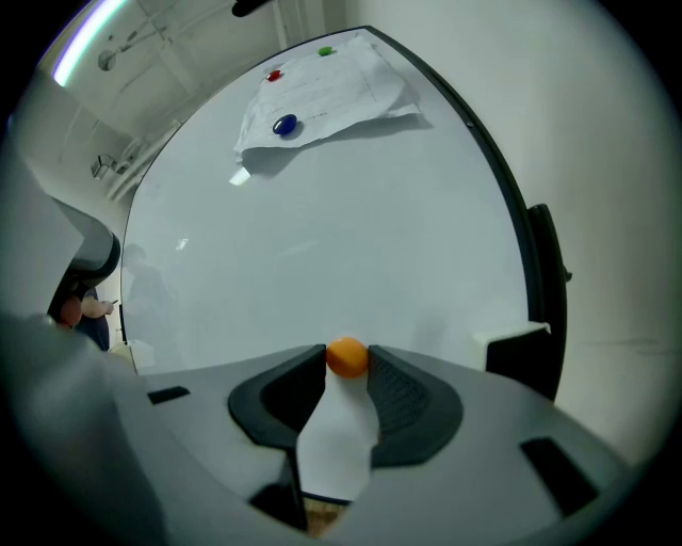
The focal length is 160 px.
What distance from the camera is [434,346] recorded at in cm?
9.4

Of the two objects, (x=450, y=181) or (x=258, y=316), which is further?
(x=258, y=316)

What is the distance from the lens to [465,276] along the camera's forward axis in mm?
93

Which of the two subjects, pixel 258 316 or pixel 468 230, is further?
pixel 258 316

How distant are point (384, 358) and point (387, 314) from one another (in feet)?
0.098

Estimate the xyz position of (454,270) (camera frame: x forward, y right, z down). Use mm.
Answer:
(95, 73, 0)

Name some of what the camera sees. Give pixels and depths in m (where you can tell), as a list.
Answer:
- green magnet [326,48]
- red magnet [274,75]
- small orange magnet [346,356]: 0.102 m

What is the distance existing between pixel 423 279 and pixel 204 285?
0.716ft

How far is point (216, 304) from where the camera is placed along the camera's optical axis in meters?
0.142

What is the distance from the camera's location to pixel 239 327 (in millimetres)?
132

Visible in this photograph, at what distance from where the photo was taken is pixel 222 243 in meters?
0.146

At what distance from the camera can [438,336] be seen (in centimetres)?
9.4

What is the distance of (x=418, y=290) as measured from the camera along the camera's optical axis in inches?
3.94

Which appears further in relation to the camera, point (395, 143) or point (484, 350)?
point (395, 143)

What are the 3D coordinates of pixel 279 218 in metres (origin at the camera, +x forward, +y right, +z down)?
(0.129, -0.055, -0.045)

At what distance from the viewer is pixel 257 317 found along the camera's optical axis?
12.8cm

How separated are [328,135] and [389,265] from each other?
12.9 centimetres

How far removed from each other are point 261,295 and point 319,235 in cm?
7.1
